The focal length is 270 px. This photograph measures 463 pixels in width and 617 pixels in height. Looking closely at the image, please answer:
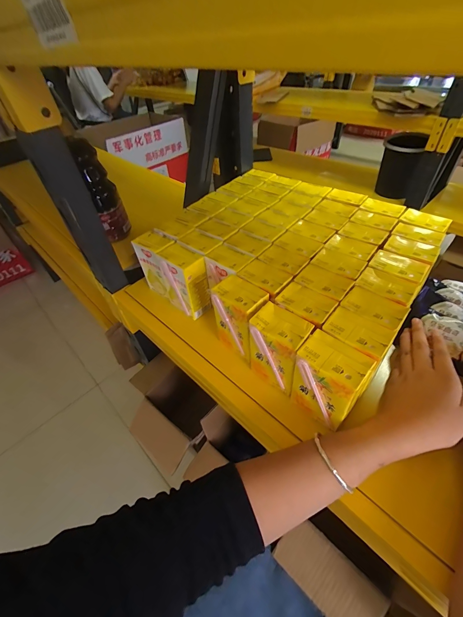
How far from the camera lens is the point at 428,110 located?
1.046 metres

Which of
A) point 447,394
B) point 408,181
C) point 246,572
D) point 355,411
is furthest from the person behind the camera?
point 408,181

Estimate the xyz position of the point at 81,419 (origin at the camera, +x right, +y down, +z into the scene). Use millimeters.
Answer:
(-631, 466, 1147)

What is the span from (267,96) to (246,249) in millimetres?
1496

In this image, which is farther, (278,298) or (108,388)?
(108,388)

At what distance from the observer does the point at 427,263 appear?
0.350 metres

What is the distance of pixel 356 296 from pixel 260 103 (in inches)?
60.92

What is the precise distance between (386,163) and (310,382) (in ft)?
4.841

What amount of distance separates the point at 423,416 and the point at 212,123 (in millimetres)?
563

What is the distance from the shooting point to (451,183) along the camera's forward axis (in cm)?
157.0

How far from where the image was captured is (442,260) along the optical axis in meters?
1.390

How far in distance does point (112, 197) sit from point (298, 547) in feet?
2.373

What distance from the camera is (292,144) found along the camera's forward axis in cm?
235.3

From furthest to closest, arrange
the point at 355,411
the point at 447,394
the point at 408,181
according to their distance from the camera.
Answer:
the point at 408,181 > the point at 355,411 > the point at 447,394

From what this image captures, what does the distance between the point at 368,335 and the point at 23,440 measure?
129.7 centimetres

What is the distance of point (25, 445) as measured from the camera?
1.044 metres

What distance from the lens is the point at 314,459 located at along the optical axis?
254mm

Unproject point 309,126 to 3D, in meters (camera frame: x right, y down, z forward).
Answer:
(0.647, -1.510, 2.274)

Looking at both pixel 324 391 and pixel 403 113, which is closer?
pixel 324 391

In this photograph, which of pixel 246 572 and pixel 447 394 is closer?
pixel 447 394

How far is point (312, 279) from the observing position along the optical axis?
349 mm

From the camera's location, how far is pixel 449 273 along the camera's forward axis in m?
1.387

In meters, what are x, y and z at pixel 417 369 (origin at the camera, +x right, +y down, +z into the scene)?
(0.220, 0.072, 0.325)
